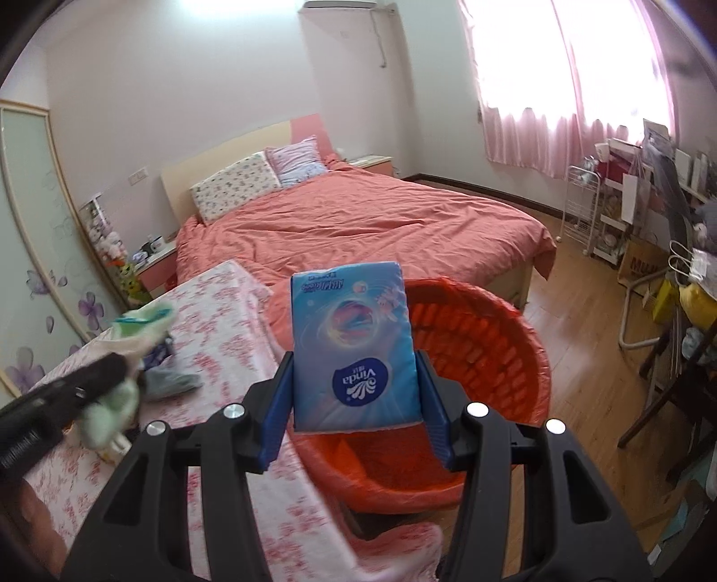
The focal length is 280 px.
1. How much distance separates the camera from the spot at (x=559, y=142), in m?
1.39 m.
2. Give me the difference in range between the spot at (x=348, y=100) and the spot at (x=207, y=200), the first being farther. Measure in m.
0.47 m.
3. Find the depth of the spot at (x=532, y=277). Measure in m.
1.36 m.
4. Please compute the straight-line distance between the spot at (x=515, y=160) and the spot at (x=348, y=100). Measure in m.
1.67 m.
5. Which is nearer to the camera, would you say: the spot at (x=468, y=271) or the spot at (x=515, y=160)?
The spot at (x=468, y=271).
